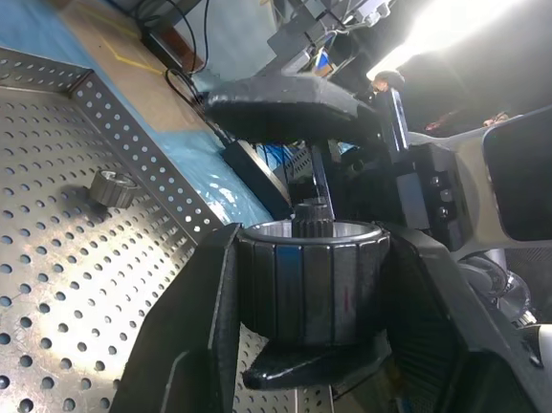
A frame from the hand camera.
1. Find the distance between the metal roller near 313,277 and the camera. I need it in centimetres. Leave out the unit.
7.5
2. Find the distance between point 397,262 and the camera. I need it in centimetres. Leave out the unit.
8.0
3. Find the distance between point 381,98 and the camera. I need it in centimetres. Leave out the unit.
13.6
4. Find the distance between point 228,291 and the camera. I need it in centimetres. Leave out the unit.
7.3
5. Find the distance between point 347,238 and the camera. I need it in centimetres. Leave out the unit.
7.7
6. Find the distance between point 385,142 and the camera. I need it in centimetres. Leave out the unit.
13.3
